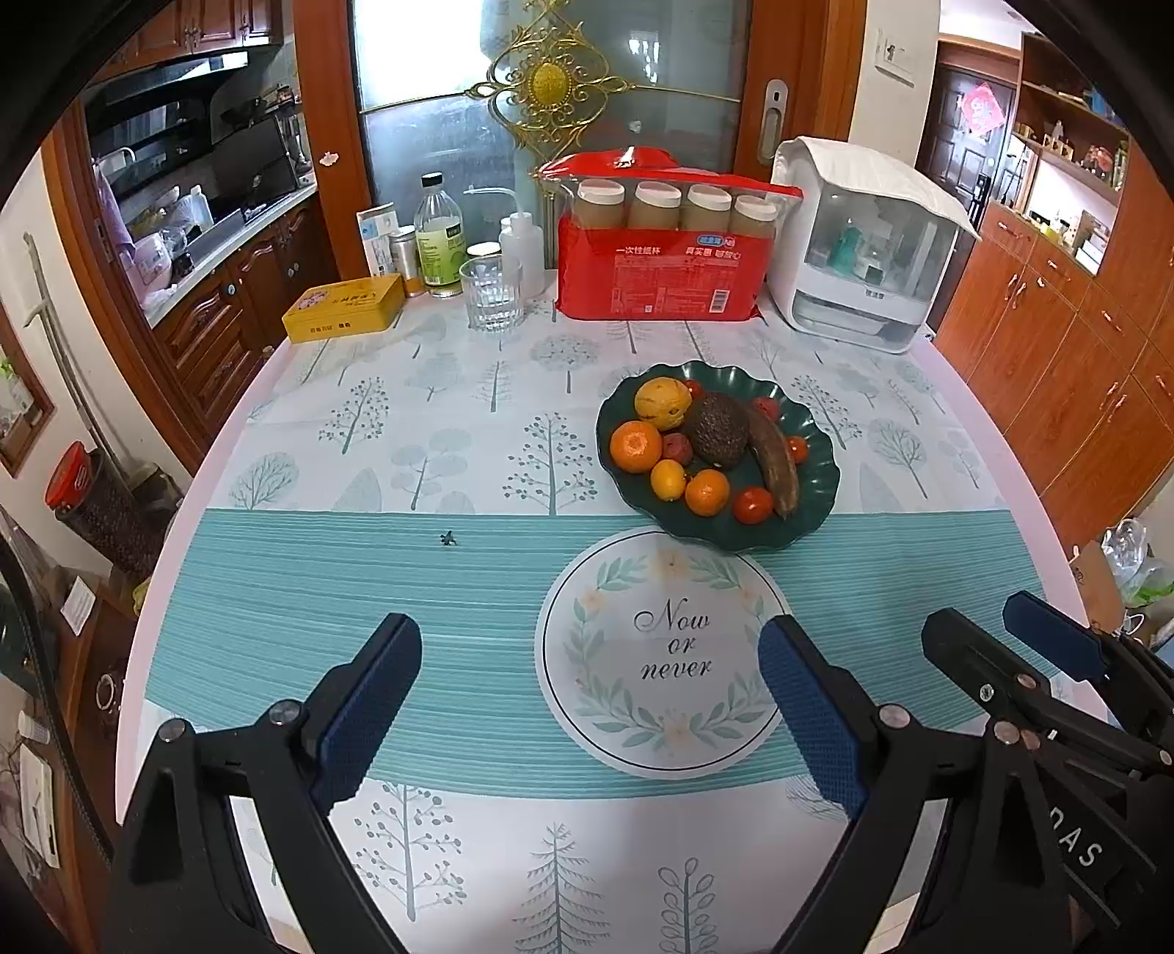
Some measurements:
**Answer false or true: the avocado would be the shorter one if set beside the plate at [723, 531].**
true

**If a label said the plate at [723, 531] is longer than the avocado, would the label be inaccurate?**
no

